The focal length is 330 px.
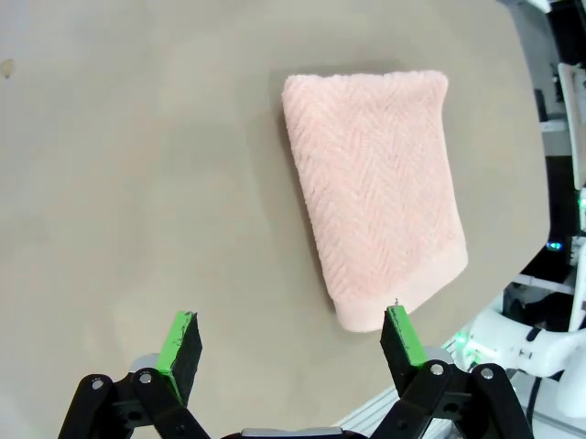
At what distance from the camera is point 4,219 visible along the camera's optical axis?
20.4 cm

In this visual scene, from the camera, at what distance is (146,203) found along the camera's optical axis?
0.867 feet

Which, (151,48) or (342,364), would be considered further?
(342,364)

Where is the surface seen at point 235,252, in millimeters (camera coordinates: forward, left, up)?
(306, 52, -26)

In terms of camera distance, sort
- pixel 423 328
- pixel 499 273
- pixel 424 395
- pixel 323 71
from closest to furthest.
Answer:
1. pixel 424 395
2. pixel 323 71
3. pixel 423 328
4. pixel 499 273

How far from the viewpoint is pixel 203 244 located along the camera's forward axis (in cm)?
29.1

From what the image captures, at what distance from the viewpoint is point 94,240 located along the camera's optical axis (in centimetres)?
24.6

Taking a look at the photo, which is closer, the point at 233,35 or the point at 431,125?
the point at 233,35

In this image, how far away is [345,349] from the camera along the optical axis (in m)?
0.379

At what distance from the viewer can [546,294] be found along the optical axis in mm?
1729

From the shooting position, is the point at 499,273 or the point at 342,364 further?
the point at 499,273

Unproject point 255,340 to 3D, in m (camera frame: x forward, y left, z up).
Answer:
(0.323, 0.037, -0.118)

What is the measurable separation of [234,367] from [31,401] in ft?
0.719

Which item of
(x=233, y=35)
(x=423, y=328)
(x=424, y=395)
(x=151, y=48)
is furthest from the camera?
(x=423, y=328)

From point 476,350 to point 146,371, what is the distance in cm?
83.4

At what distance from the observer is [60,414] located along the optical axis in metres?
0.230

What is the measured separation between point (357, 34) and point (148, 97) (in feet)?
0.829

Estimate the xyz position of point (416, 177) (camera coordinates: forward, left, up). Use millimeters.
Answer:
(331, -130, 49)

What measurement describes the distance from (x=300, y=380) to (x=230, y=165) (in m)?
0.249

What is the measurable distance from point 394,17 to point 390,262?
0.326 metres

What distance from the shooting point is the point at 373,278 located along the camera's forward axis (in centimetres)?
30.4

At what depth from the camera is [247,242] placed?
0.311m

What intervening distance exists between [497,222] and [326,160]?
1.382ft
